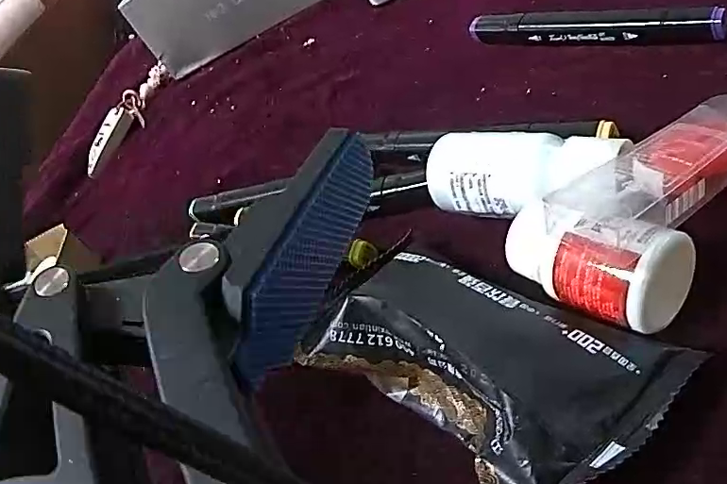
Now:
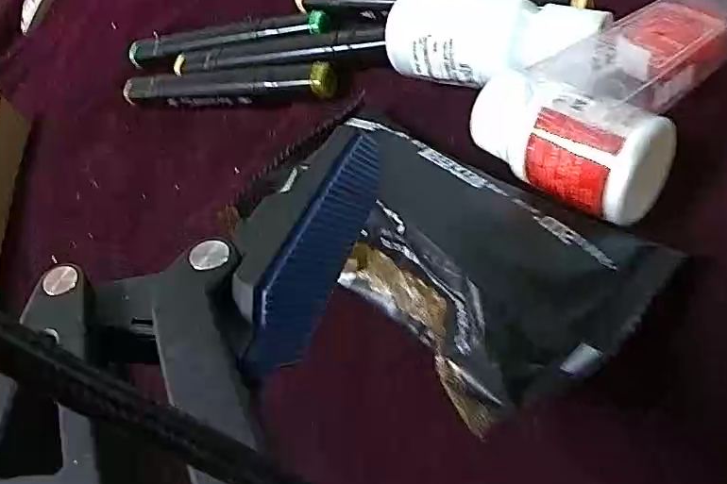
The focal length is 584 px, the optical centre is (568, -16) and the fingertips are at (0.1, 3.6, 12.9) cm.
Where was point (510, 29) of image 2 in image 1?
[538, 162]
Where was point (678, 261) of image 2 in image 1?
[700, 362]
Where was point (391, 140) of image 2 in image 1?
[434, 269]
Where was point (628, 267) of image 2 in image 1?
[652, 371]
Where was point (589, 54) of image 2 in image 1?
[607, 179]
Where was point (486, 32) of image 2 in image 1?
[517, 167]
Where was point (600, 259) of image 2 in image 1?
[624, 365]
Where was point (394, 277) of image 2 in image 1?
[442, 392]
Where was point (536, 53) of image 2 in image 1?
[559, 182]
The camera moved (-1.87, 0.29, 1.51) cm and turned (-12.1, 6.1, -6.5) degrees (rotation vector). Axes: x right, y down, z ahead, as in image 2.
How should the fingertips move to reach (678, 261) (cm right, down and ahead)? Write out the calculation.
Same point in image 1: (700, 362)
Lens distortion: large, but it has little effect on this depth
Corrected for the turn = (700, 362) rotated by (12.1, -6.1, 6.5) degrees = (594, 210)
Disparity in x = 594 - 678 = -84 px
Pixels from centre = 594 - 568 = 26 px
Depth = (focal length * move right - pixels from centre * move ahead) / disparity = (584 * (-1.87) - 26 * 1.51) / (-84) = (-1092.08 - 39.26) / (-84) = -1131.34 / (-84) = 13.5 cm
Right of the camera ~ 2.8 cm
Down from the camera ~ 7.1 cm
From the fingertips = (right, down, depth) - fingertips = (2.8, 7.1, 13.5) - (0.1, 3.6, 12.9) = (2.7, 3.5, 0.6) cm
Would the fingertips close on that exact spot? no
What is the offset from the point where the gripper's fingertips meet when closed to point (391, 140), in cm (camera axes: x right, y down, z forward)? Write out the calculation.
Same point in image 1: (434, 269)
Lens distortion: too large to triangulate
Depth by eye ~ 17.1 cm
Right of the camera ~ -5.5 cm
Down from the camera ~ 4.8 cm
From the fingertips = (right, down, depth) - fingertips = (-5.5, 4.8, 17.1) - (0.1, 3.6, 12.9) = (-5.6, 1.2, 4.2) cm
Would the fingertips close on that exact spot? no
